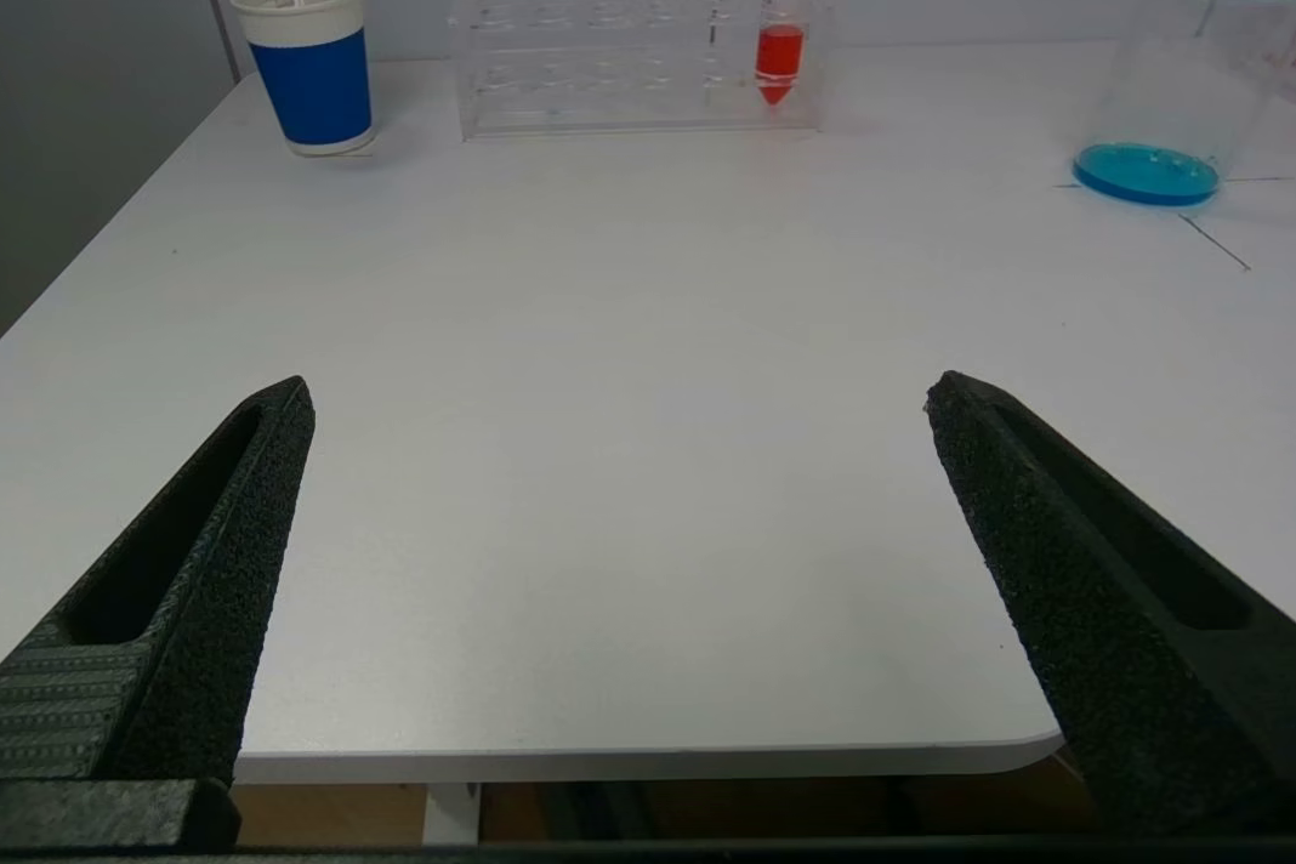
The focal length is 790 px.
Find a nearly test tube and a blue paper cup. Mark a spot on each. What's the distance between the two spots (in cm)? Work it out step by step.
Nearly test tube: at (784, 46), depth: about 49.0 cm
Blue paper cup: at (325, 115), depth: about 49.7 cm
Gap in the image plane: about 29.4 cm
Depth gap = 49.7 - 49.0 = 0.7 cm
Straight-line distance = sqrt(gap in the image plane^2 + depth gap^2) = sqrt(29.4^2 + 0.7^2) = 29.4 cm
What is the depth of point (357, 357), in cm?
34.7
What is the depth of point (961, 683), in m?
0.22
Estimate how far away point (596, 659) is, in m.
0.23
